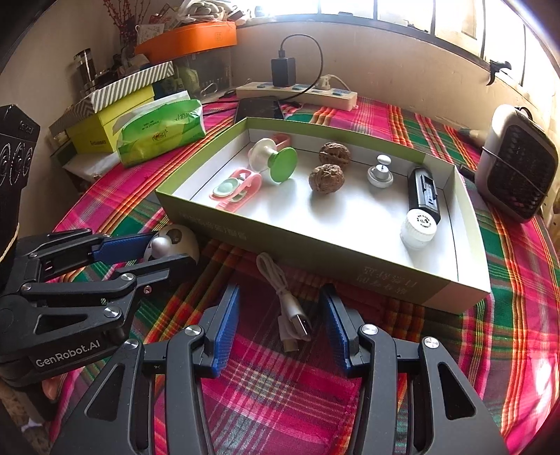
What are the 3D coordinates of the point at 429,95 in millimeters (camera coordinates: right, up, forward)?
(359, 332, 337)

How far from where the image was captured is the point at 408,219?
0.449ft

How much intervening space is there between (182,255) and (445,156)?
1.181 ft

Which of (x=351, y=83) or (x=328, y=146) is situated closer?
(x=328, y=146)

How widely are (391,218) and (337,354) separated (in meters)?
0.127

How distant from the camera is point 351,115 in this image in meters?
0.318

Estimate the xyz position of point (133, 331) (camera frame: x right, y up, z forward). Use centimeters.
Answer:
(-9.9, -6.6, 11.2)

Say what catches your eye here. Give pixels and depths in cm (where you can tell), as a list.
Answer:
- cable (280,291)
- box (350,266): 11.3 cm

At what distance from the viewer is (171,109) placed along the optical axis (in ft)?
0.805

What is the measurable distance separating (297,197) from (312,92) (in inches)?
11.37

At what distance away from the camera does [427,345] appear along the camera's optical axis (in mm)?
61

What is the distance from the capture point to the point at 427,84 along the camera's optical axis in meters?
0.319

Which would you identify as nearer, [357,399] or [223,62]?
[357,399]

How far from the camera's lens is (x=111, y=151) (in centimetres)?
30.7

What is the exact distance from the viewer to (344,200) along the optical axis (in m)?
0.176

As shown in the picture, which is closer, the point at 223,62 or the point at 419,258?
the point at 419,258

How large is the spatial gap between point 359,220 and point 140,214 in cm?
20.4

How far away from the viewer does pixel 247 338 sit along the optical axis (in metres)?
0.112
